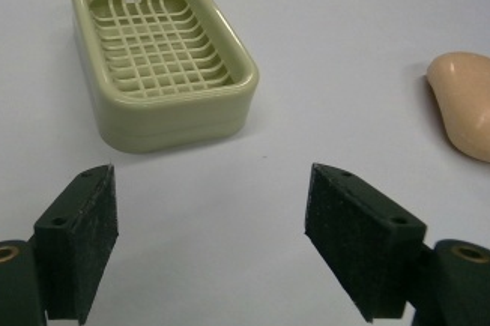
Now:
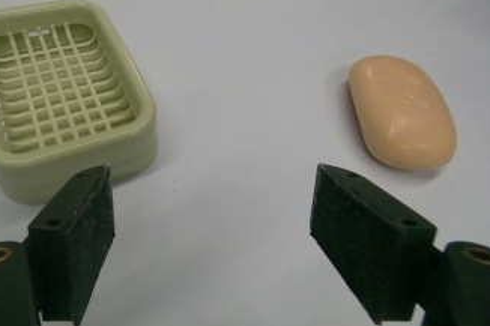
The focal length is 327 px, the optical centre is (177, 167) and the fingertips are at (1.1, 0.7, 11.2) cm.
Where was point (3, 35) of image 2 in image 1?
out of view
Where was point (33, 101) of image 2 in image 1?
[134, 58]
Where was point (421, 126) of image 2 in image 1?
out of view
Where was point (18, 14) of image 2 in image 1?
out of view
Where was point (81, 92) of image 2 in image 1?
[178, 55]
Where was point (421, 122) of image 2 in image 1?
out of view
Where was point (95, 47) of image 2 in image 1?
[188, 17]
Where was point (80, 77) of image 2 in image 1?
[176, 42]
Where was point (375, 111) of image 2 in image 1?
[464, 101]
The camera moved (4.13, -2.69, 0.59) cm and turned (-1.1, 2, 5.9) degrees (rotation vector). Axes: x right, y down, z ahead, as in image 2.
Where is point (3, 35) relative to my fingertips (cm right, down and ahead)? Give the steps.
Same point in image 1: out of view, so can't triangulate
Estimated depth ≈ 19.9 cm
Right of the camera ≈ -10.7 cm
Down from the camera ≈ -8.2 cm
From the fingertips = (right, down, depth) - fingertips = (-10.7, -8.2, 19.9) - (1.1, 0.7, 11.2) = (-11.8, -8.9, 8.7) cm
Is that point where the fingertips would close? no
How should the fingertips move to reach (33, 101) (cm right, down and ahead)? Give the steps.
Same point in image 1: (134, 58)
Lens distortion: small
Without the rotation = (134, 58) rotated by (1.1, -2, -5.9) degrees = (111, 56)
Disparity in x = 111 - 33 = 78 px
Pixels from centre = 111 - 177 = -66 px
Depth = (focal length * move right - pixels from centre * move ahead) / disparity = (327 * 4.13 - (-66) * 0.59) / 78 = (1350.51 - (-38.94)) / 78 = 1389.45 / 78 = 17.8 cm
Right of the camera = (x - centre x) * depth / focal length = (33 - 177) * 17.8 / 327 = -7.8 cm
Down from the camera = (y - centre y) * depth / focal length = (101 - 167) * 17.8 / 327 = -3.6 cm
From the fingertips = (right, down, depth) - fingertips = (-7.8, -3.6, 17.8) - (1.1, 0.7, 11.2) = (-8.9, -4.3, 6.6) cm
Is that point where the fingertips would close? no
